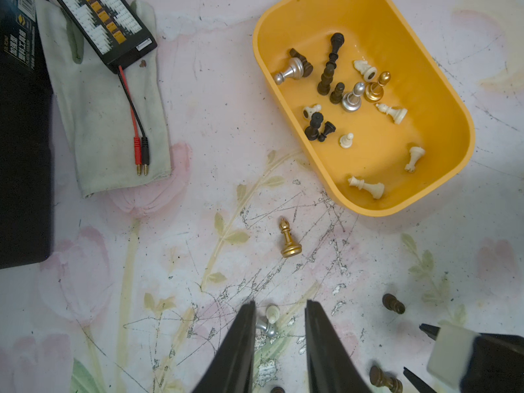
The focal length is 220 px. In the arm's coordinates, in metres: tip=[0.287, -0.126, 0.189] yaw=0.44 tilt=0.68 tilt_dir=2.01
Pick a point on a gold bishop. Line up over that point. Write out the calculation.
Gold bishop: pixel (289, 240)
Spot straight below the gripper: (281, 268)
Offset right in the image ≈ 0.009 m
Offset up in the image ≈ 0.031 m
Image right, in the arm's axes = (cos(yaw), sin(yaw)) = (cos(0.44), sin(0.44)) = (0.905, 0.426)
Image up, in the arm's axes = (-sin(yaw), cos(yaw)) = (-0.426, 0.905)
Move = offset right · image right + offset up · image up = 0.009 · (0.905, 0.426) + 0.031 · (-0.426, 0.905) = (-0.005, 0.032) m
Target = tip + move = (0.287, -0.126) + (-0.005, 0.032) = (0.282, -0.094) m
Length of the move = √((-0.005)² + 0.032²) = 0.032 m
Lined up already (within 0.02 m)? 0.032 ≥ 0.02, so no
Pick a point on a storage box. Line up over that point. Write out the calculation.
Storage box: pixel (423, 61)
Spot straight below the gripper: (281, 268)
Offset right in the image ≈ 0.155 m
Offset up in the image ≈ 0.208 m
Image right, in the arm's axes = (cos(yaw), sin(yaw)) = (cos(0.44), sin(0.44)) = (0.905, 0.426)
Image up, in the arm's axes = (-sin(yaw), cos(yaw)) = (-0.426, 0.905)
Move = offset right · image right + offset up · image up = 0.155 · (0.905, 0.426) + 0.208 · (-0.426, 0.905) = (0.052, 0.254) m
Target = tip + move = (0.287, -0.126) + (0.052, 0.254) = (0.339, 0.128) m
Length of the move = √(0.052² + 0.254²) = 0.259 m
Lined up already (within 0.02 m)? 0.259 ≥ 0.02, so no
